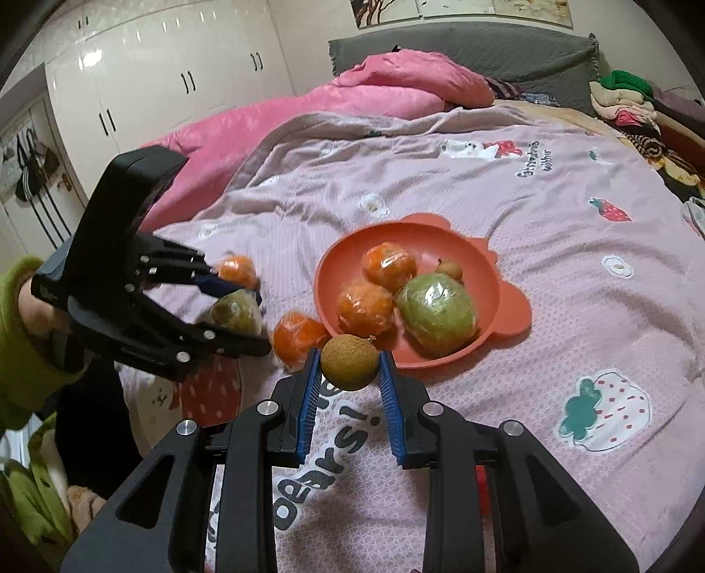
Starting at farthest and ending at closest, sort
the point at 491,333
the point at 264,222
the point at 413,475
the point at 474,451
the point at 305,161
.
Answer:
the point at 305,161
the point at 264,222
the point at 491,333
the point at 413,475
the point at 474,451

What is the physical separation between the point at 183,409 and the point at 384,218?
0.858 ft

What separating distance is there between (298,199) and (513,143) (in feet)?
1.43

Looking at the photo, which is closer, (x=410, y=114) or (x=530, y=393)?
(x=530, y=393)

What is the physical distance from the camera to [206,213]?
1.309 feet

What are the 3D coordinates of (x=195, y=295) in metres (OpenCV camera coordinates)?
(-0.168, 0.006, 0.262)

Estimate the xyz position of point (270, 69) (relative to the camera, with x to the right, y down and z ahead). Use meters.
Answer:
(-0.799, -2.231, 1.973)

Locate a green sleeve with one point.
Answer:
[22,348]

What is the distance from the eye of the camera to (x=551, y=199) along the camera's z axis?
0.24 metres

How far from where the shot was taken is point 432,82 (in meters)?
0.69

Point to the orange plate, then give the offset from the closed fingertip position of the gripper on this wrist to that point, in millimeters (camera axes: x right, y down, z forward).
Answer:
(344,260), offset (-5, -62, 107)

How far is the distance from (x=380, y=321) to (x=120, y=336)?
0.15 m

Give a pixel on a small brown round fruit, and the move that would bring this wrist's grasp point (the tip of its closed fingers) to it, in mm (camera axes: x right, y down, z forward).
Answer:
[349, 362], offset (-1, -7, -22)

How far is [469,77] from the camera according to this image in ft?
2.25

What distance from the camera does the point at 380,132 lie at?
47.3cm

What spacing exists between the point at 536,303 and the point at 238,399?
22.4cm

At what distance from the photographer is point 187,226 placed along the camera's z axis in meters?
0.38

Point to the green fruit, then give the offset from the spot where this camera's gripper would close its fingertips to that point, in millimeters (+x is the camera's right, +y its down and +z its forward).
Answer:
(236, 313), offset (-81, -20, 50)

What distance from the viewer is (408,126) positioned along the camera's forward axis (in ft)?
1.58

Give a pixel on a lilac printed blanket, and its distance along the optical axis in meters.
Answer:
[551,273], 0.173 meters

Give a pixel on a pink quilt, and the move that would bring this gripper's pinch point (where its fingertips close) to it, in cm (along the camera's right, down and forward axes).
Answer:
(375, 97), offset (6.4, -51.7, 41.9)

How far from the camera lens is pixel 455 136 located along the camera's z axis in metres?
0.47

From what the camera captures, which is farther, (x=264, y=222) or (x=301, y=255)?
(x=264, y=222)
